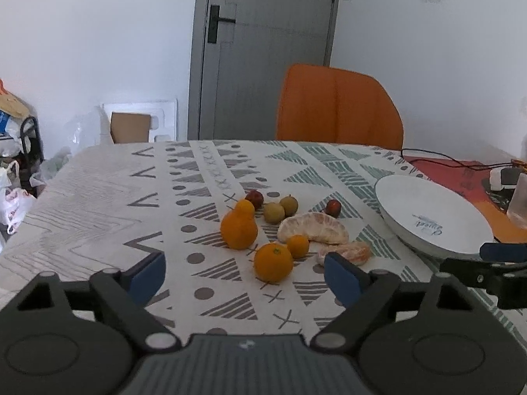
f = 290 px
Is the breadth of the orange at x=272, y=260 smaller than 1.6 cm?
No.
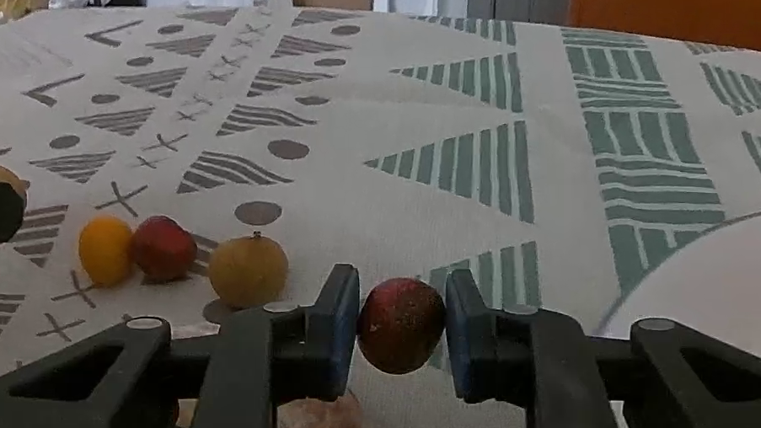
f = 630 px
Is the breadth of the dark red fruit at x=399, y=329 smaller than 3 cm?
Yes.
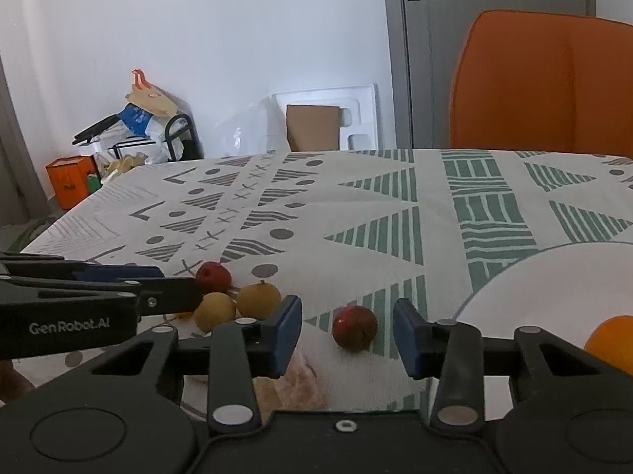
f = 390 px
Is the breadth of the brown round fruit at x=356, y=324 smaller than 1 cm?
No.
